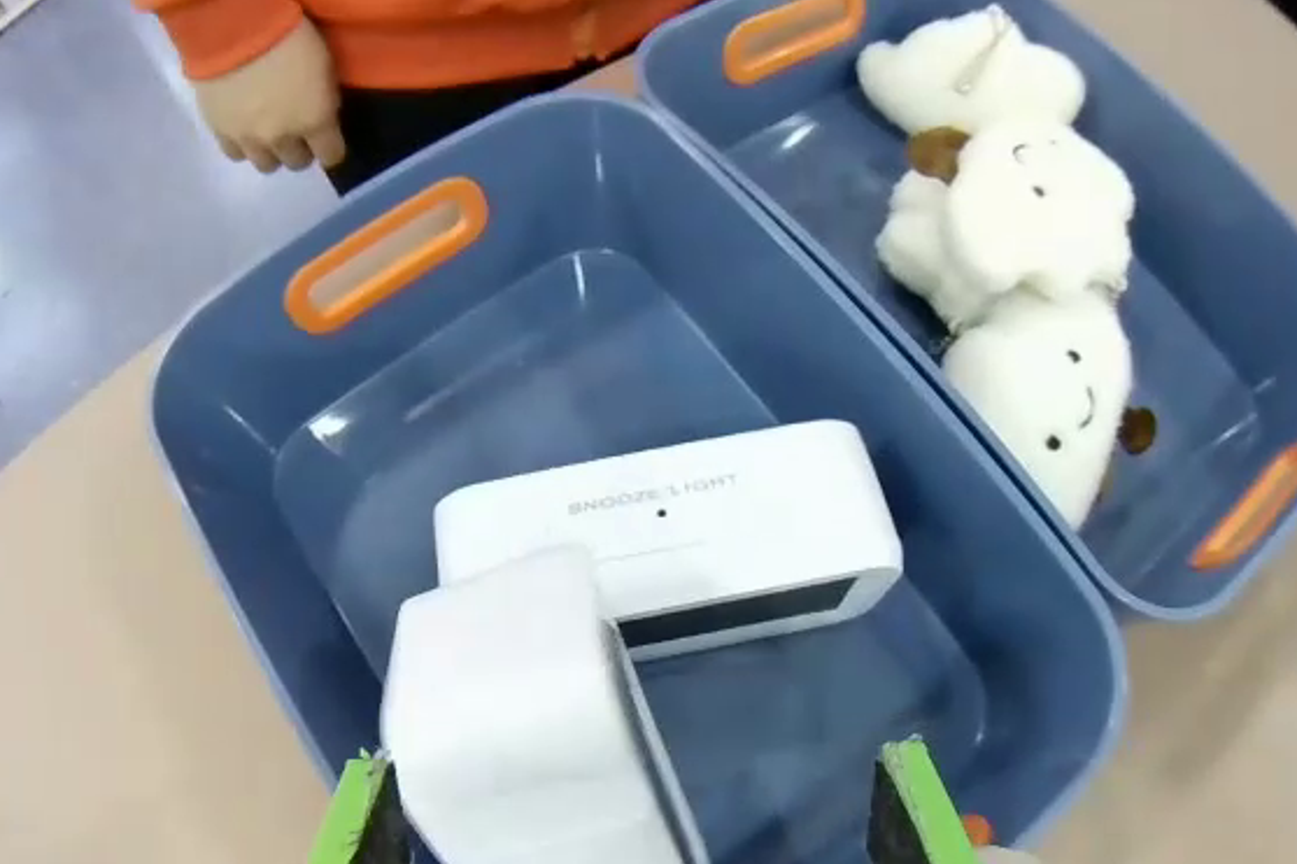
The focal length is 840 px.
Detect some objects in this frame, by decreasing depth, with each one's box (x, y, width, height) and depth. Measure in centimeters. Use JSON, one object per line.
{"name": "white plush toy", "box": [857, 5, 228, 130], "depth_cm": 30.8}
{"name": "white plush toy", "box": [943, 293, 189, 236], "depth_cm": 26.2}
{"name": "white plush toy", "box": [876, 121, 258, 212], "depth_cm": 25.3}

